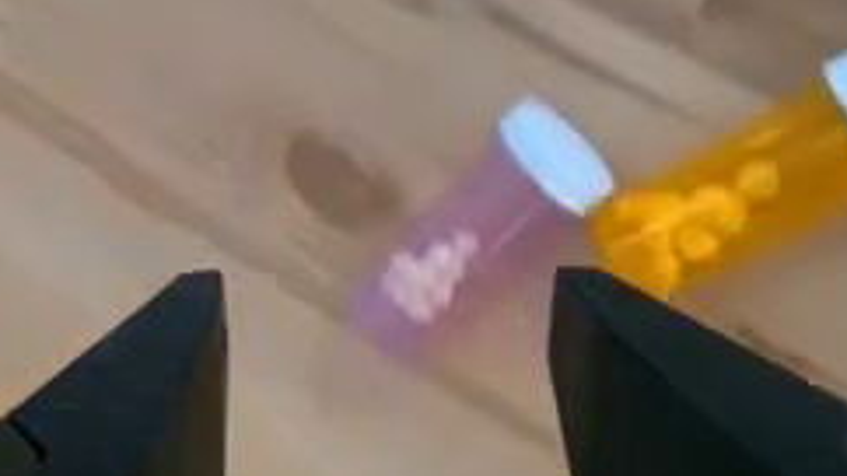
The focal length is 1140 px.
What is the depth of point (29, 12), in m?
0.319
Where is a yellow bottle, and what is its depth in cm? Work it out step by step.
Location: (831, 148)
Edges: (731, 138), (784, 244)
Size in the image = sqrt((784 - 731)^2 + (244 - 138)^2) = 119 px
True size ≈ 2.3 cm
Distance from the camera = focal length * true size / size in the image = 1140 * 2.3 / 119 = 22.0 cm
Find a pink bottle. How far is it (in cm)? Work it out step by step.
Location: (491, 236)
Edges: (438, 203), (523, 276)
Size in the image = sqrt((523 - 438)^2 + (276 - 203)^2) = 112 px
True size ≈ 2.5 cm
Distance from the camera = focal length * true size / size in the image = 1140 * 2.5 / 112 = 25.4 cm
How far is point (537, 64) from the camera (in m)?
0.255
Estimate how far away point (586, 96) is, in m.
0.250
